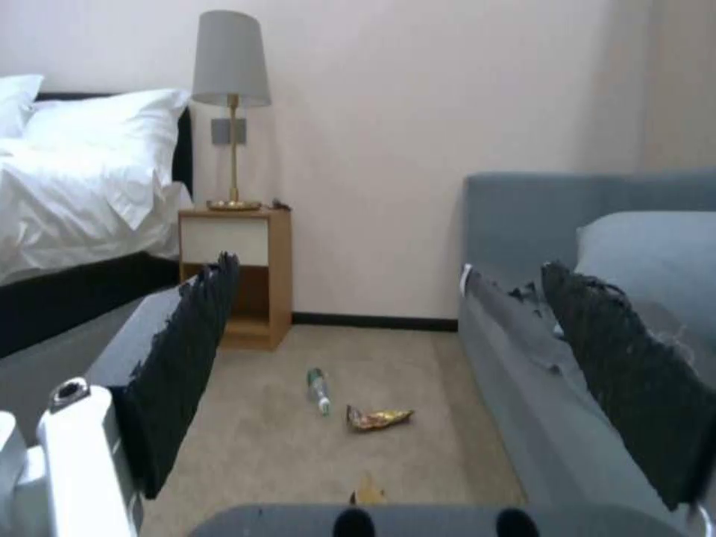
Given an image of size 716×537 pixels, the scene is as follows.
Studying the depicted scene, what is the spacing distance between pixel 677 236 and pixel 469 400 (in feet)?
2.271

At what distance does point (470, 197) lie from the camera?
1.581 meters

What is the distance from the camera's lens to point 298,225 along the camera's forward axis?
1805 mm

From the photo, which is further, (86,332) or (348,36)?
(348,36)

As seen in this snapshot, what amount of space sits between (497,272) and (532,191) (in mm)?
472

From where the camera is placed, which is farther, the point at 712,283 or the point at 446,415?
the point at 446,415

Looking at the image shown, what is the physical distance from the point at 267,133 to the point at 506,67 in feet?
3.752

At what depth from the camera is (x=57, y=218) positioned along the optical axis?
0.965 meters

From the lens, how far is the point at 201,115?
1792mm

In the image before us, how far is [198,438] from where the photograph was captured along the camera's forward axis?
39.11 inches

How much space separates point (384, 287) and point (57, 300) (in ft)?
4.116

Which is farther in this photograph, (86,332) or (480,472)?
(86,332)

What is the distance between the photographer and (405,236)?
1761 millimetres

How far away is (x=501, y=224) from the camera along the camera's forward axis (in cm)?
155.2

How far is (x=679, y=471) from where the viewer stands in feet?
0.244

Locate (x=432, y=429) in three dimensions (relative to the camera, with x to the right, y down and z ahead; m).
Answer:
(0.219, 0.356, 1.064)

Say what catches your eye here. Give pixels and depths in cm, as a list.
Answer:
- bottle (318,388): 116.7 cm

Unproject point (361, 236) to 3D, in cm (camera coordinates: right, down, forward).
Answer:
(1.6, -11.9, 178.2)
